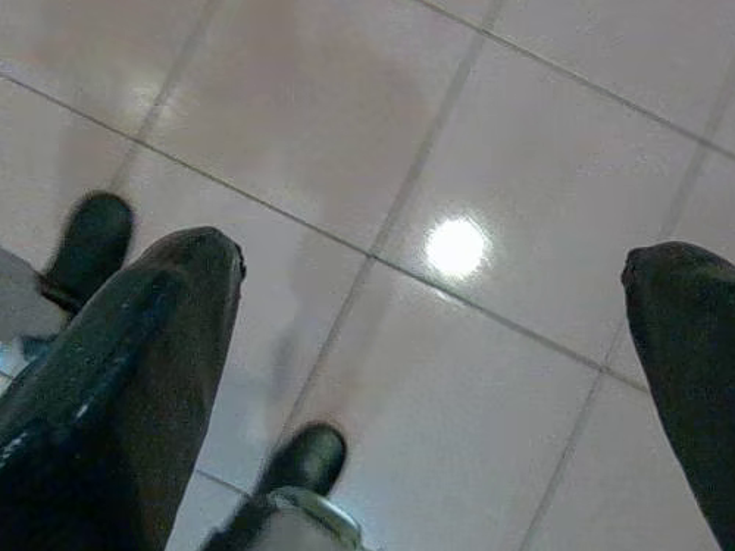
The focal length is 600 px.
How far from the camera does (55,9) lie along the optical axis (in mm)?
655

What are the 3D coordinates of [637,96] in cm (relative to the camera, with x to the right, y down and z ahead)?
(31.3, -20.8, 67.1)

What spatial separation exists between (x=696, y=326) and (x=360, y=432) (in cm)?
59.5

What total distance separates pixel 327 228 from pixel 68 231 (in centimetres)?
27.2

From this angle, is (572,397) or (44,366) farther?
(572,397)

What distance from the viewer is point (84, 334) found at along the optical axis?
6.7cm

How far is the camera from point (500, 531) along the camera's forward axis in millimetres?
656

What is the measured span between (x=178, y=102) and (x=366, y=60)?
21.4 cm

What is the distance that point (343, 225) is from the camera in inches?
25.84

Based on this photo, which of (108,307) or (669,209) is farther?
(669,209)

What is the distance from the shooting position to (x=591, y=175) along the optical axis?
0.667 metres

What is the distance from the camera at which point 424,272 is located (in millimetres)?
654

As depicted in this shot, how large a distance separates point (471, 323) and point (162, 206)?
0.360 m

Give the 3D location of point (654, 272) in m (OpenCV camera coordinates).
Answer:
(0.044, 0.000, 0.090)

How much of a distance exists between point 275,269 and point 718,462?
1.946ft

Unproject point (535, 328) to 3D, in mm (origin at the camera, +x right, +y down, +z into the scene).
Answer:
(186, 58, 661)

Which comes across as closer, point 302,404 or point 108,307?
point 108,307

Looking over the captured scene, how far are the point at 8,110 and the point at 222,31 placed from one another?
0.248m

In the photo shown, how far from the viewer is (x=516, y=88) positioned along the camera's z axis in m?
0.661

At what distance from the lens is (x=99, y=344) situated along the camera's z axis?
6.5 cm

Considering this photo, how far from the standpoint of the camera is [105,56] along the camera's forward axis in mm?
655
